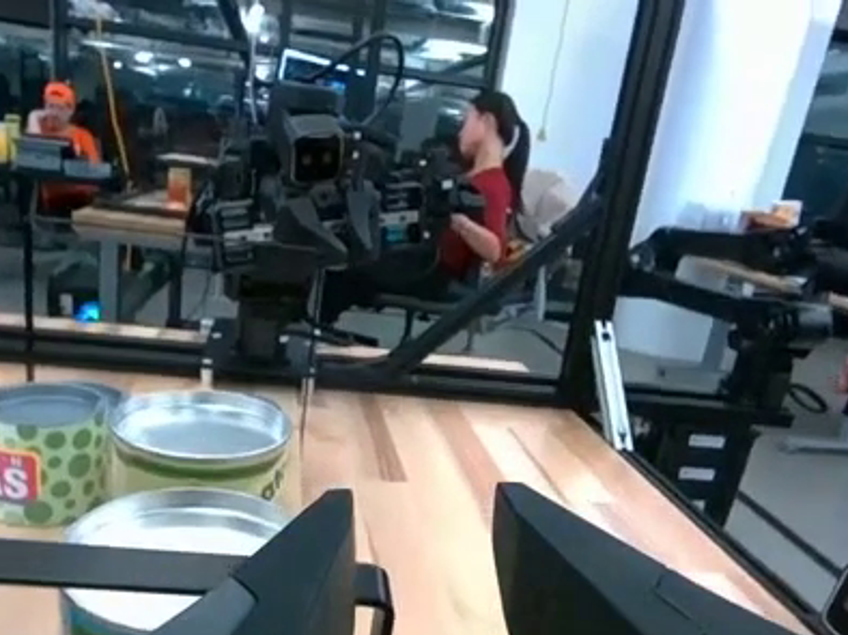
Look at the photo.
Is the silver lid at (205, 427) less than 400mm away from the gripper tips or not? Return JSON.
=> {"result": true}
